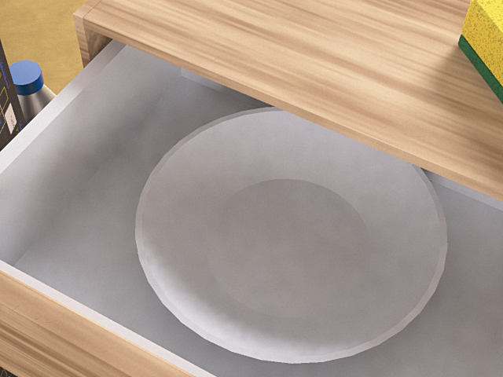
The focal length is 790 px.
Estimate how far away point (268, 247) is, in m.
0.376
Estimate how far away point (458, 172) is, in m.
0.311
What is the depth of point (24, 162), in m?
0.344
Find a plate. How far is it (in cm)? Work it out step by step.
Pixel: (289, 238)
Opposite edges: (145, 184), (427, 301)
Size in the image = sqrt((427 - 145)**2 + (301 - 184)**2) = 305 px
Real size ~ 14.0 cm
Depth = focal length * real size / size in the image = 790 * 14.0 / 305 = 36.3 cm
